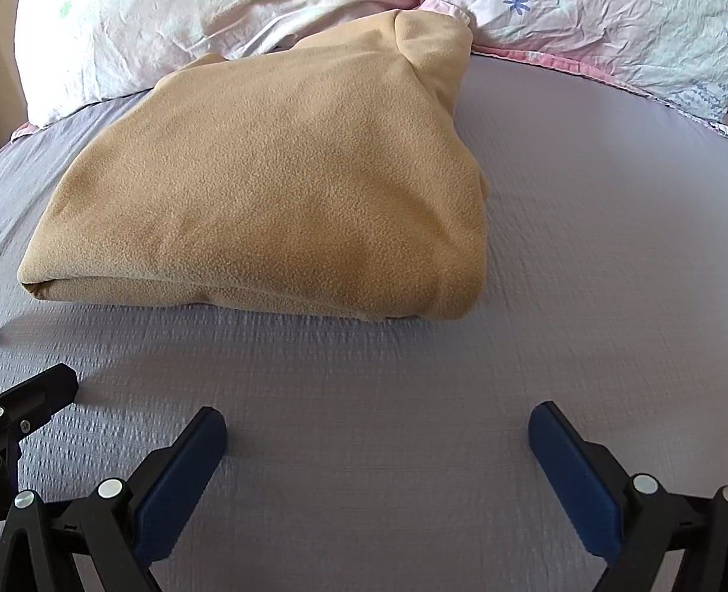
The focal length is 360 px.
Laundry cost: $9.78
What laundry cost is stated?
$9.78
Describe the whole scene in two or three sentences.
A folded piece of tan, fleecy fabric lies on a smooth greyish-purple sheet. Behind it are pale, patterned pillows or bedding with some pink edging. Black gripper parts with dark blue pads reach in from the bottom of the view.
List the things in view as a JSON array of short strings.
["folded tan fabric", "greyish-purple sheet", "pale patterned bedding", "black gripper with blue pads"]
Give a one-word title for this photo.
Bedding
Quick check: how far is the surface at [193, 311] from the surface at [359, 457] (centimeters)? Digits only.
8
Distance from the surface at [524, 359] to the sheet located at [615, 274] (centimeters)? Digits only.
6
